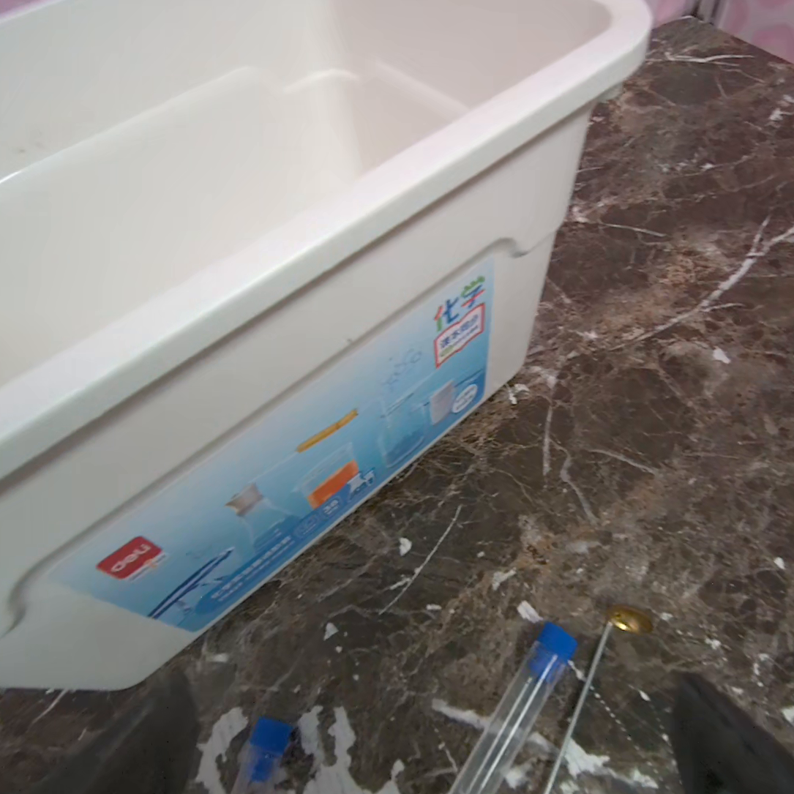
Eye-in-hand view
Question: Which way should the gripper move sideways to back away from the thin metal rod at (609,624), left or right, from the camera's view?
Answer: left

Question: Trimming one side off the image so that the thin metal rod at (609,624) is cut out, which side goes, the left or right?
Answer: right

